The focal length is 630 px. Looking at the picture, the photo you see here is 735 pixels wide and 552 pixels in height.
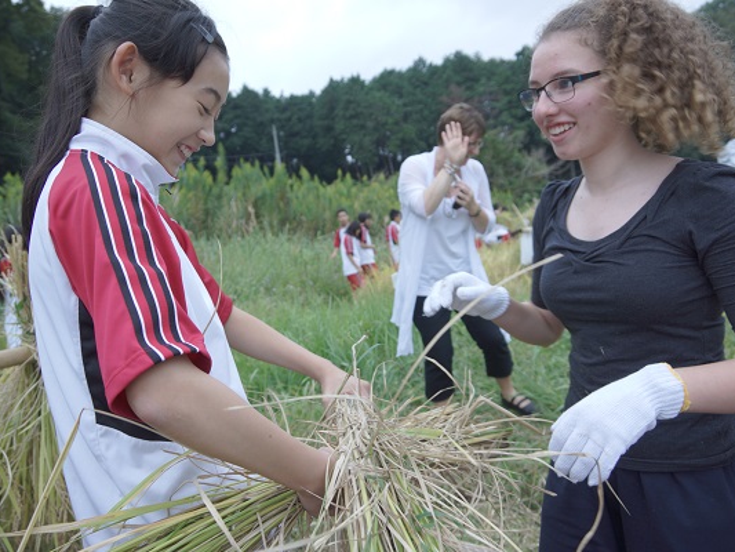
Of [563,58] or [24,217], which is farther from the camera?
[563,58]

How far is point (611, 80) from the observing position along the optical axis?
4.43 ft

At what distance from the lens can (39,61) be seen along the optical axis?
96.2 feet

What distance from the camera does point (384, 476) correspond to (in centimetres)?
102

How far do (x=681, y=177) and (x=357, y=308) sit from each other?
3789 millimetres

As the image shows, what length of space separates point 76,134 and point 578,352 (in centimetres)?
118

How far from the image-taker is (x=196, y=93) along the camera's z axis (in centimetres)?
108

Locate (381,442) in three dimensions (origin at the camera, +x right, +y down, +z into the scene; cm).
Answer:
(2, 28, 106)

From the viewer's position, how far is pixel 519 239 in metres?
9.52

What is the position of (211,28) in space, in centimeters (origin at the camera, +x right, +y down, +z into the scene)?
(-28, -44, 113)

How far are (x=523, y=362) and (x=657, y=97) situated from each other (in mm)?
3194

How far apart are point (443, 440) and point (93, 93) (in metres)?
0.86

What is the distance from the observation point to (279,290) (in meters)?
6.93

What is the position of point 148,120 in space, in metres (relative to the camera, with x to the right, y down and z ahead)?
(-0.37, -0.26, 1.06)

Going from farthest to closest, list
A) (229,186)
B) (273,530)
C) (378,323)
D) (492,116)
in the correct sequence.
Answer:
(492,116), (229,186), (378,323), (273,530)

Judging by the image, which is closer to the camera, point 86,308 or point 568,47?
point 86,308

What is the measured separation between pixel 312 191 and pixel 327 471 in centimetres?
1193

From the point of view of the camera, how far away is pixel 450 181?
11.4ft

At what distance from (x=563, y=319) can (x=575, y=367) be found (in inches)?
4.9

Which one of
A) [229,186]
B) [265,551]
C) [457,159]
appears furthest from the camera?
[229,186]

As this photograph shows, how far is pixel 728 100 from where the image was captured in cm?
140

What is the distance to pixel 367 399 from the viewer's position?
41.3 inches
